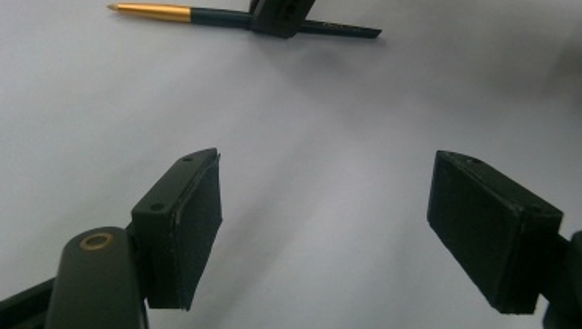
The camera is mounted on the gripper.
From where the picture was taken, the surface at (436,120) is about 18.7 cm away.
The straight-line distance between the pen at (196,13) and the surface at (578,143) is 23.4 cm.
The estimated depth of the pen at (196,13) from the camera is 17.7 cm.
The distance separating the surface at (436,120) and the surface at (241,155) is roughly 11.1 cm.
In camera coordinates, the surface at (340,138) has a depth of 17.1 cm.
Along the optical axis, the surface at (578,143) lies beyond the surface at (570,323) by 13.8 cm.
The surface at (241,155) sits 15.7 cm from the camera.
